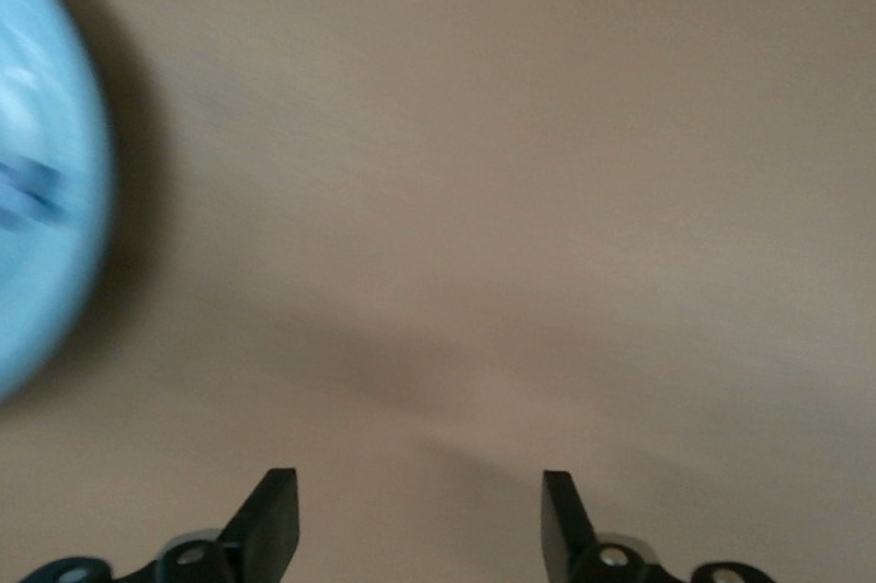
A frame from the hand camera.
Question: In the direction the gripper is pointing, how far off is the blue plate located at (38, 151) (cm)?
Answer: 5.6 centimeters.

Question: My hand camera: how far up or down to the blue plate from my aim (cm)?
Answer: 11.0 centimeters up.

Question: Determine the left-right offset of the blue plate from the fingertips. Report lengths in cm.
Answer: 14.1 centimeters left.

